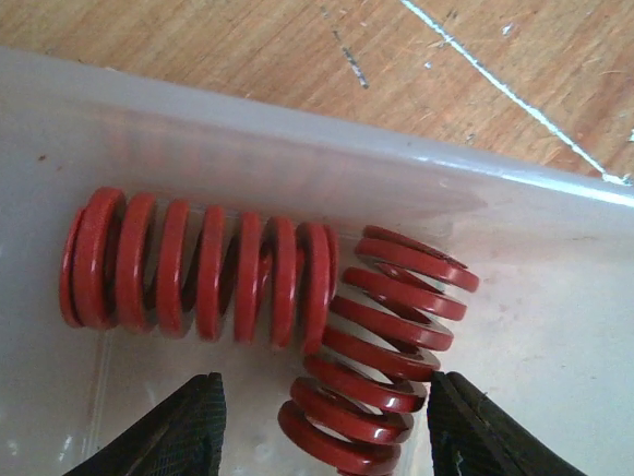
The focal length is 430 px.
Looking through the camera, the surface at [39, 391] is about 10.5 centimeters away.
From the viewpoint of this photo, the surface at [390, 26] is 11.7 centimeters away.
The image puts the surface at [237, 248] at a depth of 8.6 centimeters.
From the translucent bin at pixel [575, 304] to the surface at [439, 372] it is 7.2 centimeters.
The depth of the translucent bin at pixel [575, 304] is 13.2 centimeters.
